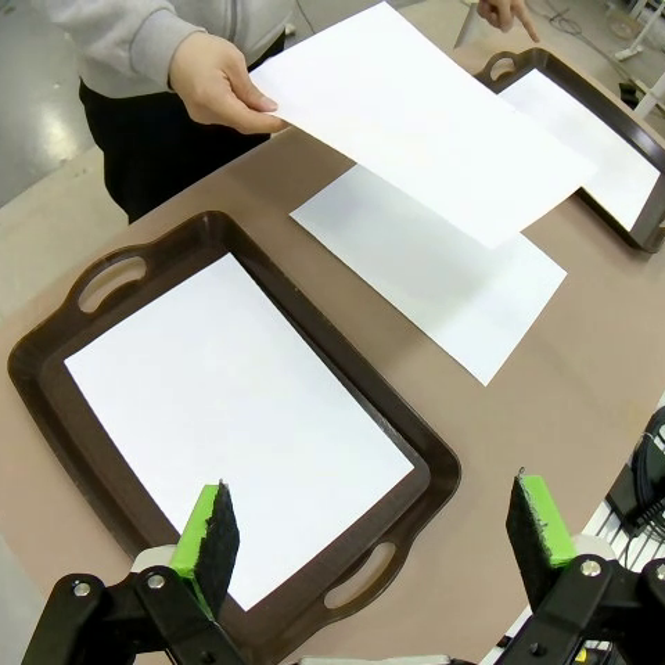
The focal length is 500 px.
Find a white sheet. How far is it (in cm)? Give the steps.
Pixel: (473, 297)
Opposite edges: (348, 174), (527, 330)
Size in the image = √((527 − 348)² + (330 − 174)²) = 237 px
Actual size ≈ 29.2 cm
Depth = focal length × actual size ÷ size in the image = 500 × 29.2 ÷ 237 = 61.6 cm
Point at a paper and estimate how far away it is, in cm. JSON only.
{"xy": [204, 387], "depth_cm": 46.4}
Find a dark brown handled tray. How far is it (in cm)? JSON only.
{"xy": [266, 631], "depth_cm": 39.1}
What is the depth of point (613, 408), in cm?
55.5
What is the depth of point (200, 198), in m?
0.55
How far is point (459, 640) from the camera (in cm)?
42.2
